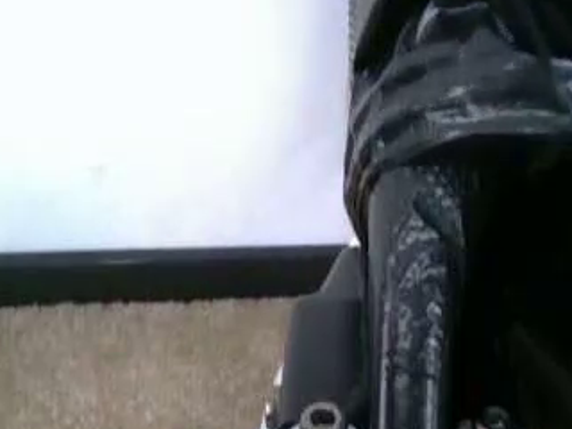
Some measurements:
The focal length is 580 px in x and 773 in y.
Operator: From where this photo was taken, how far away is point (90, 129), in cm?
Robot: Close to 44.5 cm.
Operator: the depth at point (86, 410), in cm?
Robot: Roughly 50.0 cm.
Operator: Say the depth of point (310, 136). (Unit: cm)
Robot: The camera is 48.3 cm from point (310, 136).
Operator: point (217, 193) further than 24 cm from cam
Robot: Yes.
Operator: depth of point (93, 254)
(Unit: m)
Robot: Estimated at 0.522 m.
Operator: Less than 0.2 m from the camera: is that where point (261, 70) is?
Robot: No.
